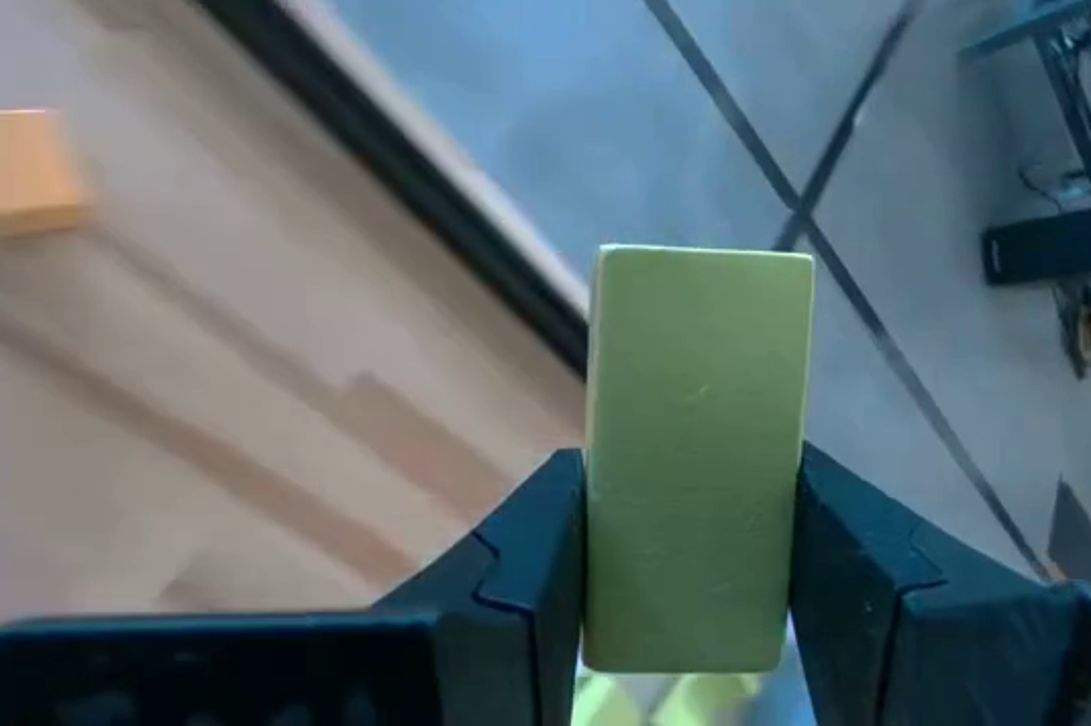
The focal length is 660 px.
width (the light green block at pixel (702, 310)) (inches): 1.1
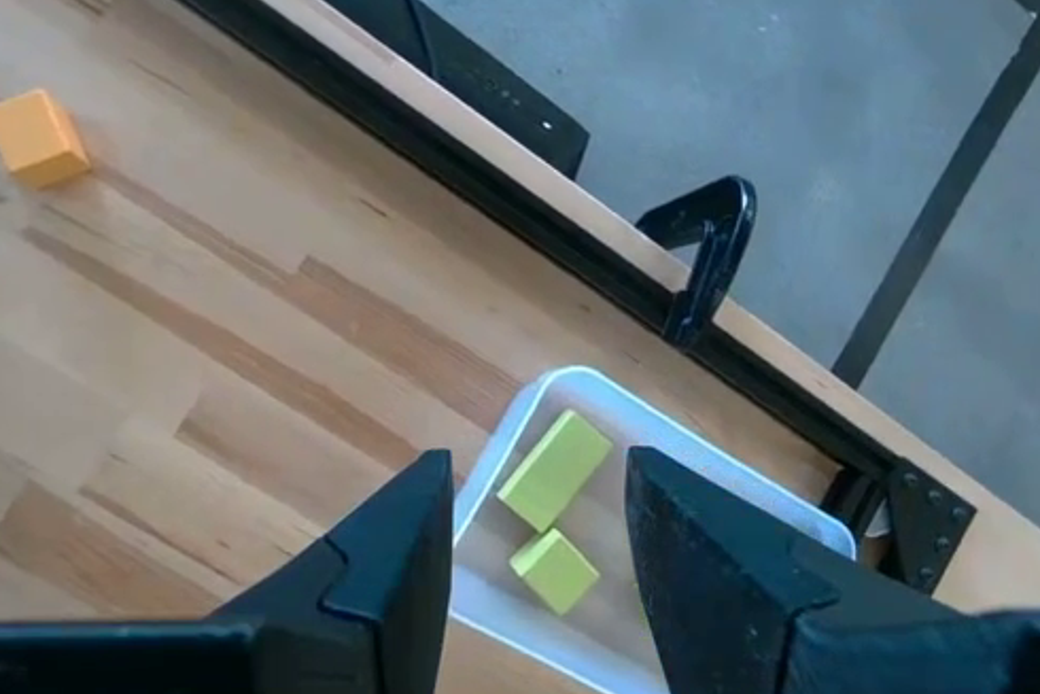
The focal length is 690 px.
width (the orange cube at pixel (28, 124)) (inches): 1.3
